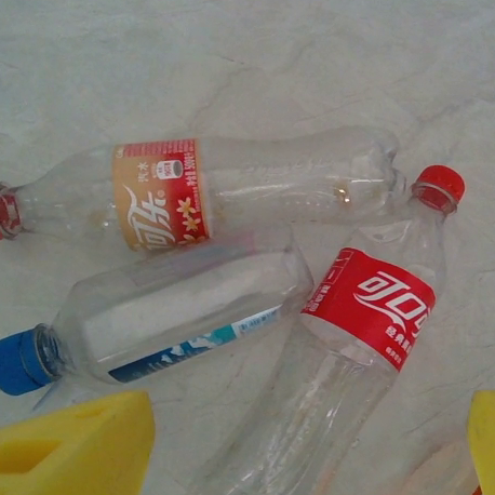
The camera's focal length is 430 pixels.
### Which way in the image, up or down, should the robot move the red label to put it at the tan-labelled bottle at (163,199)?
Up

### From the camera's view, to reach the blue-capped bottle at (152,329), which way must the red label travel horizontally?
Left

### Which direction, right or left, gets the red label over to the tan-labelled bottle at (163,199)?
Left

